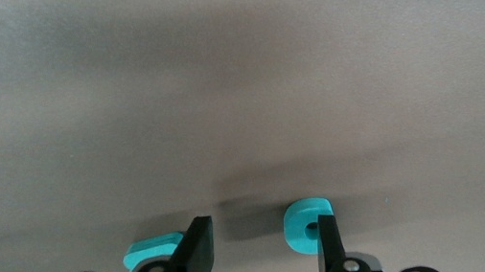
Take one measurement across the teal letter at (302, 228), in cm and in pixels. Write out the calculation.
Physical span ≈ 2.5 cm
Edge pixels: (294, 250), (315, 197)
Span in pixels = √((315 - 294)² + (250 - 197)²) = 57 px
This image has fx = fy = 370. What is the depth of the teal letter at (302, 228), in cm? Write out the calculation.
Distance = focal length × physical span / span in pixels = 370 × 2.5 / 57 = 16.2 cm
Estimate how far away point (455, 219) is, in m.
0.175
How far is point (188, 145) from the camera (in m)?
0.155
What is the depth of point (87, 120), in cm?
14.8
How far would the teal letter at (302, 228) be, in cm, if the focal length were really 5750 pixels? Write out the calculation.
Distance = focal length × physical span / span in pixels = 5750 × 2.5 / 57 = 252.2 cm
